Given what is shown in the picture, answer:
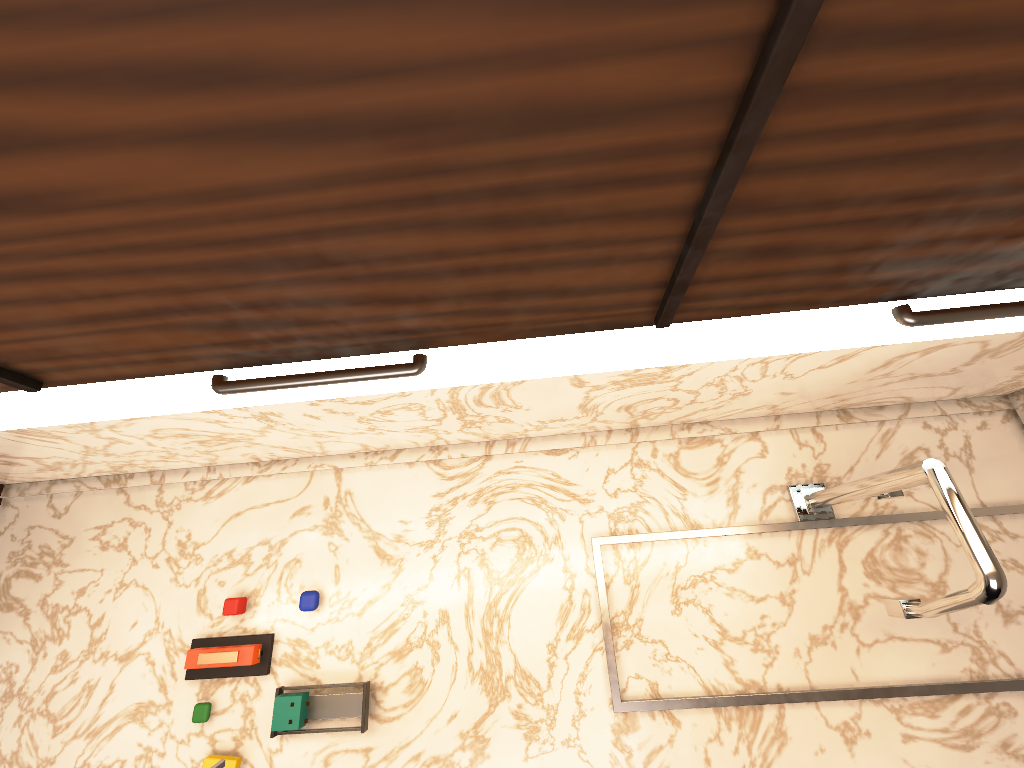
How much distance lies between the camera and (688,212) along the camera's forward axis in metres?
0.359

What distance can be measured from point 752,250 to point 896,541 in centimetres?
144.0

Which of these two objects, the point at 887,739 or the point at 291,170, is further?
the point at 887,739

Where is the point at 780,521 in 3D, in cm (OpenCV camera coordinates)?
(83.9, 43.0, 137.6)

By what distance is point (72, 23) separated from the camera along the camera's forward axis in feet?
0.704

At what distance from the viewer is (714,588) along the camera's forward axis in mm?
1321

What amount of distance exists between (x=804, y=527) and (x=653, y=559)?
1.544 ft

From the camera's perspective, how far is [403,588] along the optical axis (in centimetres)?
139.8

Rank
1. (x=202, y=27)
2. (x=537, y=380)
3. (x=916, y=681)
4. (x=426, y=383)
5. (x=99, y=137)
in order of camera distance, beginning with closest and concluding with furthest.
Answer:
(x=202, y=27) → (x=99, y=137) → (x=426, y=383) → (x=537, y=380) → (x=916, y=681)

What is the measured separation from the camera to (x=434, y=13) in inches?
8.69

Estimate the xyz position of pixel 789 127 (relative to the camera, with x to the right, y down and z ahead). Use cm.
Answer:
(18.5, -17.1, 29.3)

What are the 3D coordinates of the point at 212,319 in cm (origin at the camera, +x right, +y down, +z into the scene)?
(-30.9, -6.6, 45.4)

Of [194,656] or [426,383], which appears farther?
[194,656]

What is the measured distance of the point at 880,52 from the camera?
25.3cm

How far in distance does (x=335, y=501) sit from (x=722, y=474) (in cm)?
131.0

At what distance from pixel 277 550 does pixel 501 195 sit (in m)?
1.556

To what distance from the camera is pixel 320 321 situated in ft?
1.544

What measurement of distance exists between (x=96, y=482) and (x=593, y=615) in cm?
183.2

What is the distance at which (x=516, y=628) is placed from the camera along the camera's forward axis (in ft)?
4.353

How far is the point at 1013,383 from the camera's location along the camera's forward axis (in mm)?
1354

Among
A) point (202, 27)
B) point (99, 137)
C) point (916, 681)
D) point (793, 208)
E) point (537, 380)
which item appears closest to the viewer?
point (202, 27)

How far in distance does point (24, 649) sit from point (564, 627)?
5.735ft

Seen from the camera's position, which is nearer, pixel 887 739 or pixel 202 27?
pixel 202 27
